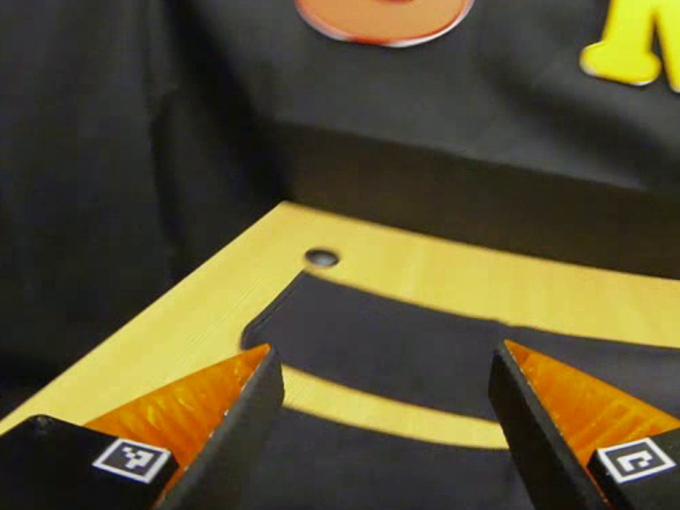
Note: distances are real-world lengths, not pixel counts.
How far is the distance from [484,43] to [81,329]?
869mm

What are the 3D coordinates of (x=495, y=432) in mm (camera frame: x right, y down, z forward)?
(128, 184, 337)

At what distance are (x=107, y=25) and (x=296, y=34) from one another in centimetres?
32.6

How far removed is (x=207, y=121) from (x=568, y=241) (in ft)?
2.069

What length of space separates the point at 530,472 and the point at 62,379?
400 millimetres

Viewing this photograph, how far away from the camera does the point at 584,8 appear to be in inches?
15.83

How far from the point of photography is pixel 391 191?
0.648 meters

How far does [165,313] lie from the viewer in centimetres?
45.8

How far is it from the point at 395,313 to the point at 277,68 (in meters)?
0.432

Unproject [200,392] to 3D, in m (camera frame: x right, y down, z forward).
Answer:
(-0.042, 0.047, 0.118)

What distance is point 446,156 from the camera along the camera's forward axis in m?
0.569

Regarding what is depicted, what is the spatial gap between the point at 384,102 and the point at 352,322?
1.117 ft

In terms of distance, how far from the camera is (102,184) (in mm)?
654

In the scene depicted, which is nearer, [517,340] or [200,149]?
[517,340]

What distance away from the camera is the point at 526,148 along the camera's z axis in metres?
0.527

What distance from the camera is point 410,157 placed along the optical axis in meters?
0.592

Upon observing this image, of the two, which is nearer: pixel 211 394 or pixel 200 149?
pixel 211 394

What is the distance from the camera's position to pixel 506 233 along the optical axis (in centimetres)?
62.7

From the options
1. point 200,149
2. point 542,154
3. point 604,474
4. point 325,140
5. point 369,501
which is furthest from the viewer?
point 200,149

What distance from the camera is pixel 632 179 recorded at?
1.622 ft

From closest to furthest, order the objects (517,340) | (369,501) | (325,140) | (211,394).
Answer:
1. (211,394)
2. (369,501)
3. (517,340)
4. (325,140)

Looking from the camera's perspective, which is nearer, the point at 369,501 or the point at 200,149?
the point at 369,501

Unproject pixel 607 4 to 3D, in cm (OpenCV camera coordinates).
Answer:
(34.0, -35.4, 38.6)
